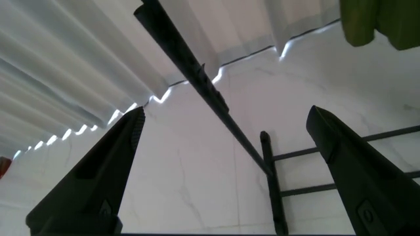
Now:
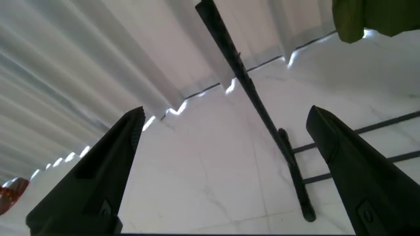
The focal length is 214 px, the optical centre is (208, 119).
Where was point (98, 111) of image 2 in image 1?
[76, 96]
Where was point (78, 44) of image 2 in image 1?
[44, 23]
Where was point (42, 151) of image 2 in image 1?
[22, 132]
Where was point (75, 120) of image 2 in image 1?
[52, 104]
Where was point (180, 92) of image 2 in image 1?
[164, 79]
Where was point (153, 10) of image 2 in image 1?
out of view
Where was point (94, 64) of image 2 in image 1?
[65, 47]
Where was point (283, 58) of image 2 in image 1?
[275, 49]
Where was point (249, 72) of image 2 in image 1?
[237, 61]
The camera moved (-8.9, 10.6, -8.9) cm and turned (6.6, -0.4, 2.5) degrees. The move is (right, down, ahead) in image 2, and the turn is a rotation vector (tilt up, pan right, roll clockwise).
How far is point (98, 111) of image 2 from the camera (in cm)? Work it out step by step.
In image 1: (76, 96)
Lens distortion: small
With the camera's turn undone = (76, 96) rotated by (-6.6, 0.4, -2.5) degrees = (78, 126)
Shift in x = 78 − 98 = -20 px
Pixels from centre = 78 − 208 = -130 px
Depth = (focal length × move right − pixels from centre × move ahead) / shift = (214 × (-8.9) − (-130) × (-8.9)) / (-20) = (-1904.6 − 1157) / (-20) = -3061.6 / (-20) = 153.1 cm
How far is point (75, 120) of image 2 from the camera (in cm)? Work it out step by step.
In image 1: (52, 104)
Lens distortion: small
With the camera's turn undone = (52, 104) rotated by (-6.6, 0.4, -2.5) degrees = (54, 135)
Shift in x = 54 − 75 = -21 px
Pixels from centre = 54 − 208 = -154 px
Depth = (focal length × move right − pixels from centre × move ahead) / shift = (214 × (-8.9) − (-154) × (-8.9)) / (-21) = (-1904.6 − 1370.6) / (-21) = -3275.2 / (-21) = 156.0 cm
